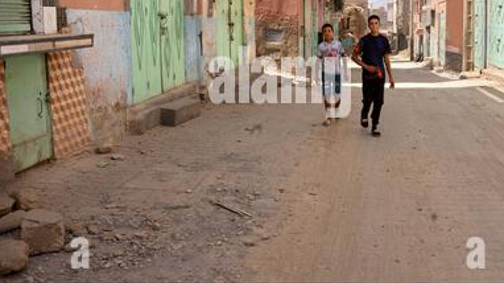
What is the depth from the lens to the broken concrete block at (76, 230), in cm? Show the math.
Edges: (65, 229), (87, 229)
Physical size across the line of sight ≈ 15.0 cm
Size in pixels = 87 - 65 = 22 px
Focal length ≈ 640 px
Depth = focal length × physical size / size in pixels = 640 × 15.0 / 22 = 436.4 cm
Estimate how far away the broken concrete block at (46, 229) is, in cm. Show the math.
Edges: (39, 209), (39, 254)
Physical size across the line of sight ≈ 29.0 cm
Size in pixels = 254 - 209 = 45 px
Depth = focal length × physical size / size in pixels = 640 × 29.0 / 45 = 412.4 cm
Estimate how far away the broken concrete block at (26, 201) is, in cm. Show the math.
Edges: (10, 195), (37, 196)
Physical size across the line of sight ≈ 19.7 cm
Size in pixels = √((37 - 10)² + (196 - 195)²) = 27 px
Depth = focal length × physical size / size in pixels = 640 × 19.7 / 27 = 467.0 cm
